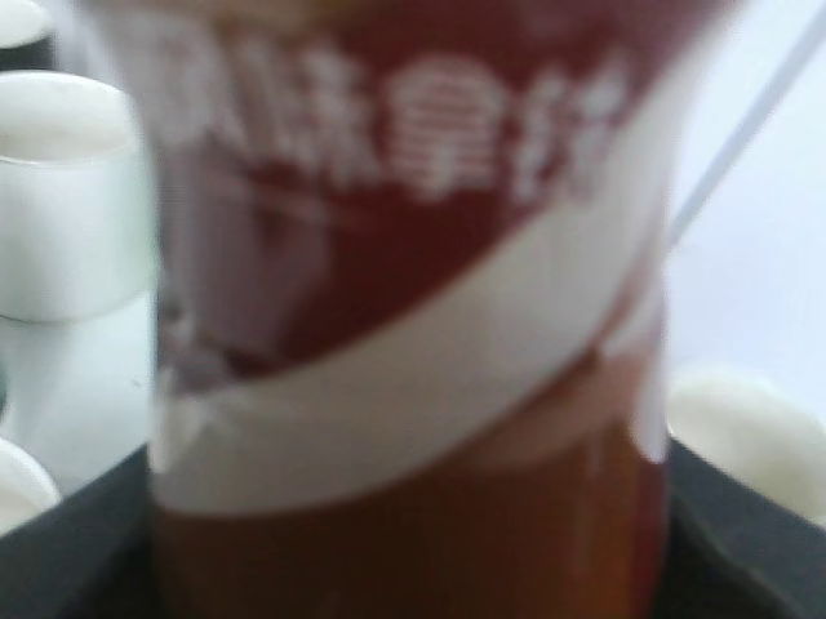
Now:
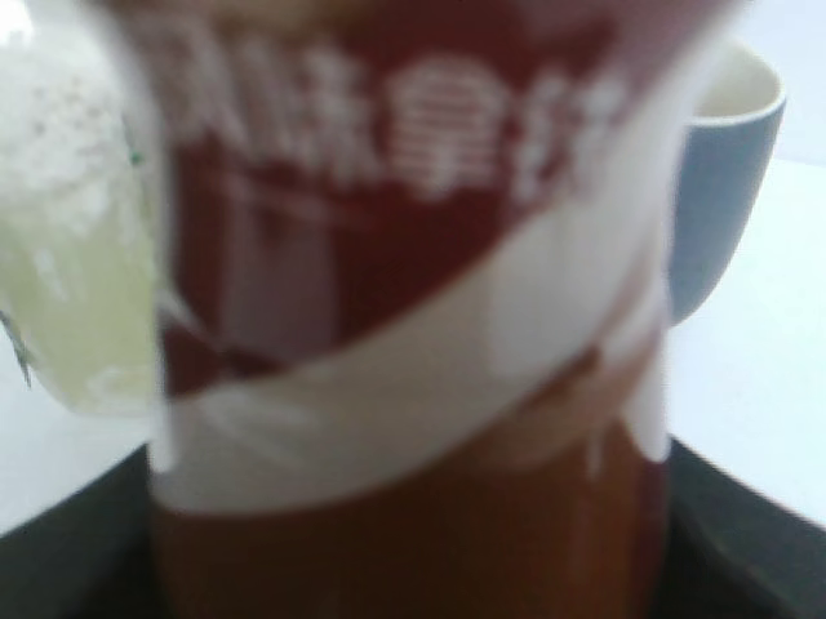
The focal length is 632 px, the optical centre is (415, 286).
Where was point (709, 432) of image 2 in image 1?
out of view
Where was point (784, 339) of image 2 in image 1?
out of view
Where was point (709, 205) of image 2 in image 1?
hidden
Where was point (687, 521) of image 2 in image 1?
on the gripper
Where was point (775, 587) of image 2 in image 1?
on the gripper
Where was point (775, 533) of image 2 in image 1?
on the gripper
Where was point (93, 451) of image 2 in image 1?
out of view
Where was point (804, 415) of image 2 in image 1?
out of view
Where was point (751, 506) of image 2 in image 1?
on the gripper
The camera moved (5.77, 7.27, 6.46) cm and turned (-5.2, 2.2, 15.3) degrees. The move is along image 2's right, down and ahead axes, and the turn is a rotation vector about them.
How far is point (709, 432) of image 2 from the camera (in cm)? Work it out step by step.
Match in image 1: out of view, so can't triangulate
Estimated depth ≈ 18.5 cm
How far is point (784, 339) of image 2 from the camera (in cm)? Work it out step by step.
Match in image 1: out of view, so can't triangulate
Estimated depth ≈ 21.5 cm
